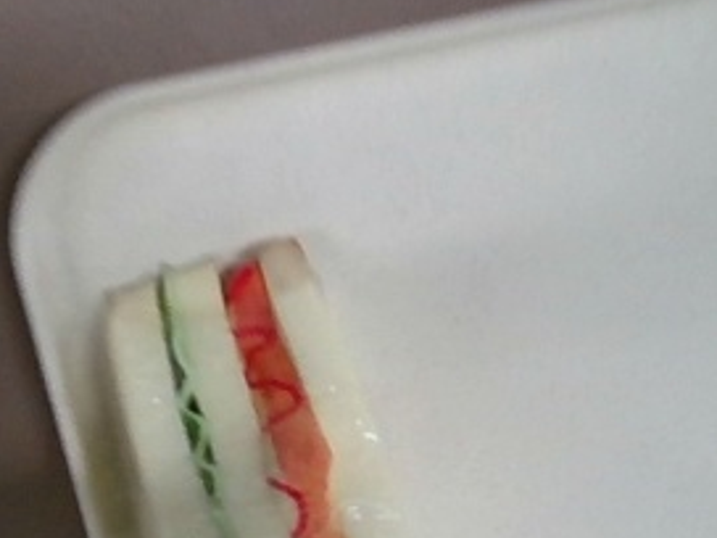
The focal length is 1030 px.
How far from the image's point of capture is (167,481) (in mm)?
231

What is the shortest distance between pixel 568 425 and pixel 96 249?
138mm

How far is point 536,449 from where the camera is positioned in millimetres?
284

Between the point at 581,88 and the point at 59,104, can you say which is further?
the point at 581,88

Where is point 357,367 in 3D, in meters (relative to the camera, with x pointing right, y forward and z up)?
(-0.001, 0.260, -0.025)

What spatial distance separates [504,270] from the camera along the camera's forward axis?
0.876 ft

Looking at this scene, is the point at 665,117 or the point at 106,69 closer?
the point at 106,69

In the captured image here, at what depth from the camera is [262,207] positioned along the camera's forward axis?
0.795 feet

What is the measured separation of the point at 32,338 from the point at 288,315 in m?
0.060

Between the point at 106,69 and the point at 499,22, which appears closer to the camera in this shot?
the point at 106,69

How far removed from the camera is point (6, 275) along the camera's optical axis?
0.228 m

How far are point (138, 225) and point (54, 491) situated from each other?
0.071 metres

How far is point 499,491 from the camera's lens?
284 millimetres

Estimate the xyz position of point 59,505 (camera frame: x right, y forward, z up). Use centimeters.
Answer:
(-7.5, 24.6, -5.9)

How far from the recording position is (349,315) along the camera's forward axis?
256 mm

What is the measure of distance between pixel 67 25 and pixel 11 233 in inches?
1.88

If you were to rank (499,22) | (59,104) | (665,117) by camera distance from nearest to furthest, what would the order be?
(59,104), (499,22), (665,117)

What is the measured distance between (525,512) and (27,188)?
0.162m

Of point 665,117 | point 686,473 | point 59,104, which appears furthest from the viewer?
point 686,473

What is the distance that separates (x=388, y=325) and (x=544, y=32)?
80mm

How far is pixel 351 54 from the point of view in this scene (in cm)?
24.0

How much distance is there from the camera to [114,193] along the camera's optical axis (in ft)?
0.753

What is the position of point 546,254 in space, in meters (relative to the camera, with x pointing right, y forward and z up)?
(0.048, 0.270, 0.003)
